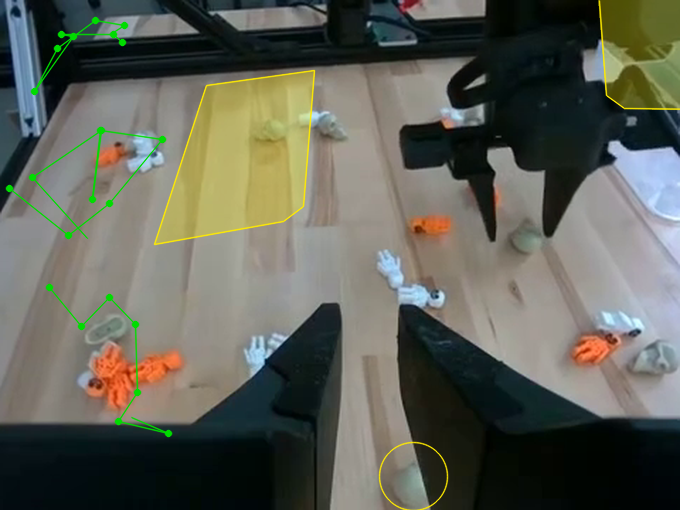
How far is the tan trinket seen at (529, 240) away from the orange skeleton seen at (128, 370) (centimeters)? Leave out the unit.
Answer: 32.8
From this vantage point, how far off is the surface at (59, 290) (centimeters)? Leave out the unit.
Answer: 36.5
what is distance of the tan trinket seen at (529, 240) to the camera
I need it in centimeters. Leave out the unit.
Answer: 39.0
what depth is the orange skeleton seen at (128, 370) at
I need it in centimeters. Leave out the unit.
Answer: 31.2
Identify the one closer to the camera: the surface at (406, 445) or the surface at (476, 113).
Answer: surface at (406, 445)
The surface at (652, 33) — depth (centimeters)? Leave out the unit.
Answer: 22.5
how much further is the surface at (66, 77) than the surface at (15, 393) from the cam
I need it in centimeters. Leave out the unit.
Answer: 25.0
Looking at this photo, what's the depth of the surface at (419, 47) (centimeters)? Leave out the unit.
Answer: 59.0
